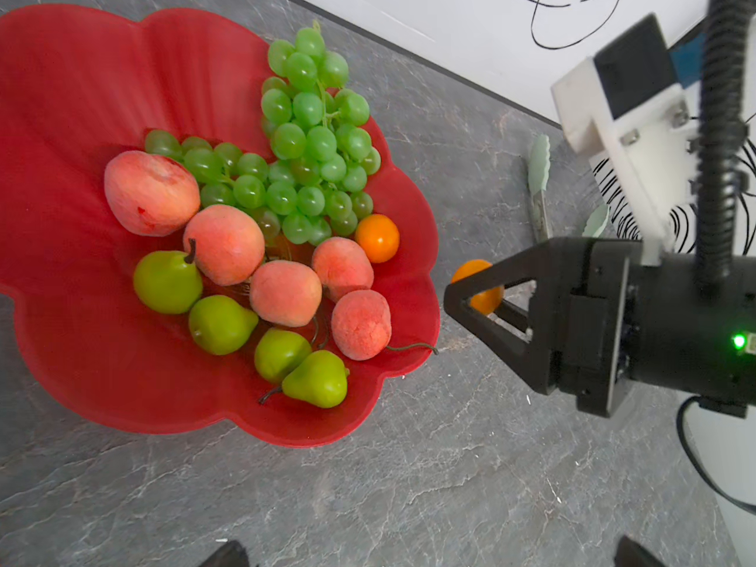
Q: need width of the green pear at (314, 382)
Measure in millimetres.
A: Width-wise, the green pear at (314, 382) comes in at 30 millimetres.
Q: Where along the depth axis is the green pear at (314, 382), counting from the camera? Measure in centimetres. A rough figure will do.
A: The z-distance from the camera to the green pear at (314, 382) is 21 centimetres.
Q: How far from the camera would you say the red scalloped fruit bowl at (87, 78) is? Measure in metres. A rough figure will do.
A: The distance between the lens and the red scalloped fruit bowl at (87, 78) is 0.20 metres.
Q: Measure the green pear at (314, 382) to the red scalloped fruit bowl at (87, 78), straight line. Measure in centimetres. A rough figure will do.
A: The 3D distance between the green pear at (314, 382) and the red scalloped fruit bowl at (87, 78) comes to 19 centimetres.
